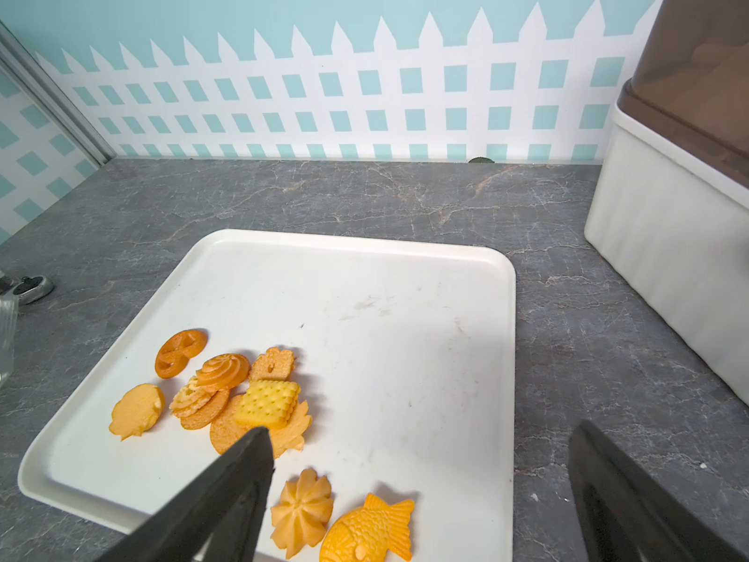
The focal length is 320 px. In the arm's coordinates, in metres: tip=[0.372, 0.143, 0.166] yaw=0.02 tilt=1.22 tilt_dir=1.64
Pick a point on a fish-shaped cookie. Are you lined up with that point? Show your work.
Fish-shaped cookie: at (368, 531)
Going straight down, the gripper lands at: (445, 525)
Gap right in the picture ≈ -0.047 m
Gap up in the picture ≈ -0.005 m
Picture right, in the arm's axes = (cos(yaw), sin(yaw)) = (cos(0.02), sin(0.02)) = (1.000, 0.020)
Picture up, in the arm's axes = (-sin(yaw), cos(yaw)) = (-0.020, 1.000)
Move = gap right · picture right + gap up · picture up = -0.047 · (1.000, 0.020) + (-0.005) · (-0.020, 1.000) = (-0.047, -0.006) m
New position = tip + move = (0.372, 0.143) + (-0.047, -0.006) = (0.325, 0.137) m
Length of the move = √((-0.047)² + (-0.006)²) = 0.047 m
Lined up (within 0.02 m)? 0.047 ≥ 0.02, so no
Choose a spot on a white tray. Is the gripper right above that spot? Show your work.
White tray: at (393, 317)
Going straight down, the gripper lands at: (445, 525)
Gap right in the picture ≈ -0.042 m
Gap up in the picture ≈ 0.152 m
Picture right, in the arm's axes = (cos(yaw), sin(yaw)) = (cos(0.02), sin(0.02)) = (1.000, 0.020)
Picture up, in the arm's axes = (-sin(yaw), cos(yaw)) = (-0.020, 1.000)
Move = gap right · picture right + gap up · picture up = -0.042 · (1.000, 0.020) + 0.152 · (-0.020, 1.000) = (-0.045, 0.151) m
New position = tip + move = (0.372, 0.143) + (-0.045, 0.151) = (0.327, 0.294) m
Length of the move = √((-0.045)² + 0.151²) = 0.158 m
Lined up (within 0.02 m)? 0.158 ≥ 0.02, so no
